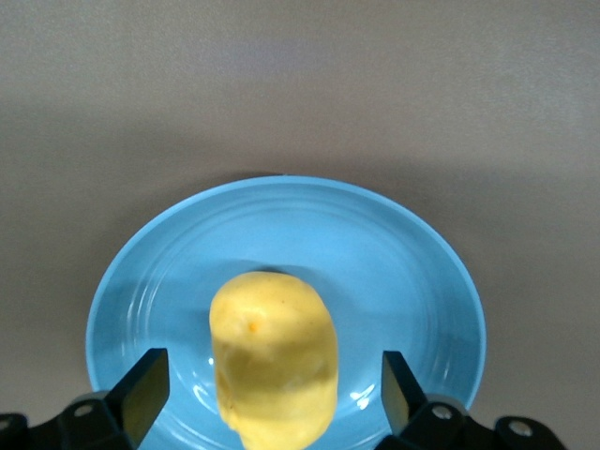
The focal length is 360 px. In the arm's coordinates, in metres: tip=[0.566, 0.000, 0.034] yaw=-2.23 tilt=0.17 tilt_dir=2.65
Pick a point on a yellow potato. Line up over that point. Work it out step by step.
Yellow potato: pixel (273, 361)
Spot straight below the gripper: (278, 358)
Error right in the picture ≈ -0.002 m
Error up in the picture ≈ 0.006 m
Picture right, in the arm's axes = (cos(yaw), sin(yaw)) = (cos(-2.23), sin(-2.23)) = (-0.612, -0.790)
Picture up, in the arm's axes = (-sin(yaw), cos(yaw)) = (0.790, -0.612)
Move = error right × picture right + error up × picture up = -0.002 × (-0.612, -0.790) + 0.006 × (0.790, -0.612) = (0.006, -0.002) m
Target = tip + move = (0.566, 0.000) + (0.006, -0.002) = (0.572, -0.002) m
Distance to move = √(0.006² + (-0.002)²) = 0.006 m
Lined up to begin with (within 0.02 m)? 0.006 < 0.02, so yes
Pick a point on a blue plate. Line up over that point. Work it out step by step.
Blue plate: pixel (394, 254)
Spot straight below the gripper: (278, 358)
Error right in the picture ≈ 0.057 m
Error up in the picture ≈ 0.039 m
Picture right, in the arm's axes = (cos(yaw), sin(yaw)) = (cos(-2.23), sin(-2.23)) = (-0.612, -0.790)
Picture up, in the arm's axes = (-sin(yaw), cos(yaw)) = (0.790, -0.612)
Move = error right × picture right + error up × picture up = 0.057 × (-0.612, -0.790) + 0.039 × (0.790, -0.612) = (-0.004, -0.069) m
Target = tip + move = (0.566, 0.000) + (-0.004, -0.069) = (0.562, -0.069) m
Distance to move = √((-0.004)² + (-0.069)²) = 0.069 m
Lined up to begin with (within 0.02 m)? 0.069 ≥ 0.02, so no
